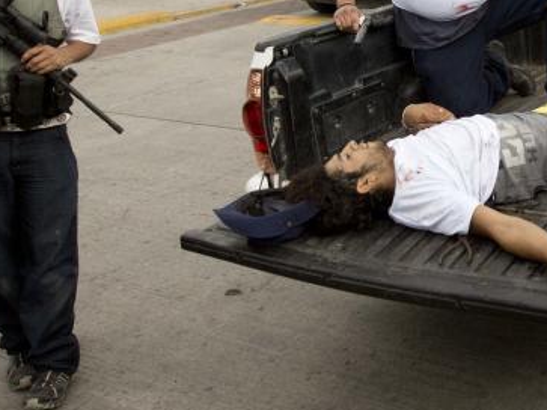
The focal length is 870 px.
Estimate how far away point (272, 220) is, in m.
3.006
